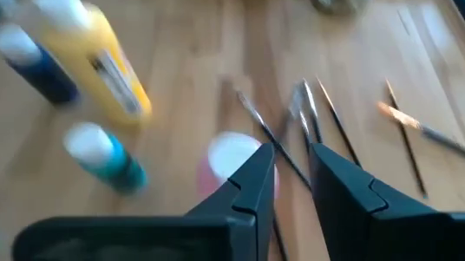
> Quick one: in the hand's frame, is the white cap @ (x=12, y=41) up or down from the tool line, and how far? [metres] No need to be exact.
Move the gripper 0.02 m up.
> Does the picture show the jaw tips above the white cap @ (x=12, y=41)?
No.
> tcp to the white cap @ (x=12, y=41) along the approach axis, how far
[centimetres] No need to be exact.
Something like 17 cm.
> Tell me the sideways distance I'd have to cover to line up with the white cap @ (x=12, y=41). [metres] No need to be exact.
0.25 m left or so.
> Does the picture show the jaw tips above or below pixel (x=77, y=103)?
In the picture, the jaw tips are below pixel (x=77, y=103).
